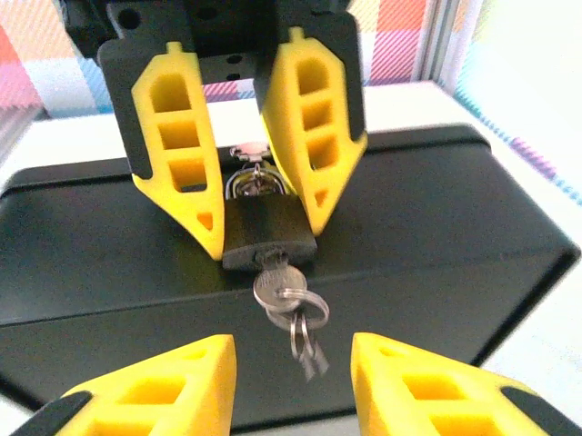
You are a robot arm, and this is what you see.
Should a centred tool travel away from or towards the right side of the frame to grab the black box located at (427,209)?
towards
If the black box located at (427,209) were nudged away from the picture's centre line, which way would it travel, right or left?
right
